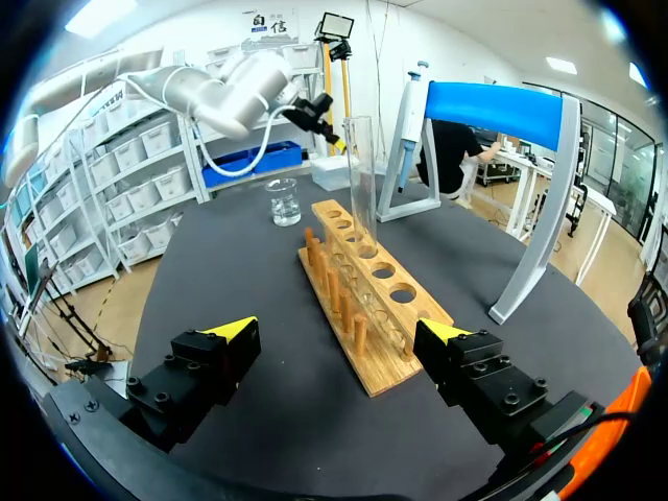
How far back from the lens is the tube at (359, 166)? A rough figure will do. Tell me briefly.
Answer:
6 inches, roughly.
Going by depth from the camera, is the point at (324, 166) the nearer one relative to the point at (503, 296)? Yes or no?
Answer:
No
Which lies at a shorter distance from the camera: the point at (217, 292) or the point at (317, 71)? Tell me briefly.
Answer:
The point at (217, 292) is closer.
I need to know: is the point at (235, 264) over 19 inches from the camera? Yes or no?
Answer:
No
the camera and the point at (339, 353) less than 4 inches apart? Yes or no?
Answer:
No
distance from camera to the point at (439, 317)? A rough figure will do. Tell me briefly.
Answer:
5 inches, roughly.
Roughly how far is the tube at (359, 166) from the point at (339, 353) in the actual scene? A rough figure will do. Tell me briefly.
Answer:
Estimated: 7 inches.
